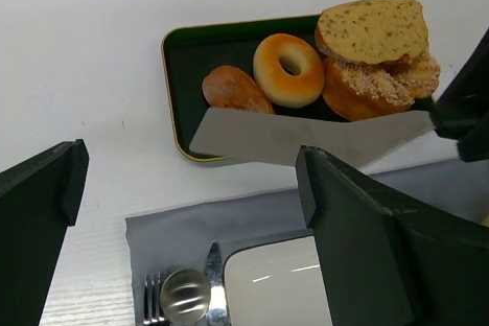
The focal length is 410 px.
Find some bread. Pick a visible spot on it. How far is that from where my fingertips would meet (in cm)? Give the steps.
Where the fingertips would meet: at (189, 154), depth ≈ 14.9 cm
Bread: at (236, 89), depth ≈ 47.5 cm
Forward = object depth - fingertip depth = 47.5 - 14.9 = 32.6 cm
Right of the fingertips ≈ 4.2 cm
Down from the fingertips ≈ -3.8 cm
Straight-line distance = sqrt(forward^2 + right^2 + down^2) = sqrt(32.6^2 + 4.2^2 + (-3.8)^2) = 33.1 cm
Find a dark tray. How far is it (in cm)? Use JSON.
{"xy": [169, 77], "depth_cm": 50.2}
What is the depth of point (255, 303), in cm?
38.0
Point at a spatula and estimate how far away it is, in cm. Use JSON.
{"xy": [310, 137], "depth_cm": 26.1}
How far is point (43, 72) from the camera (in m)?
0.501
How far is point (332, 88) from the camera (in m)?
0.472
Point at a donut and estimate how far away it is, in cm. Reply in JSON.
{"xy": [288, 70], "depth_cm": 50.3}
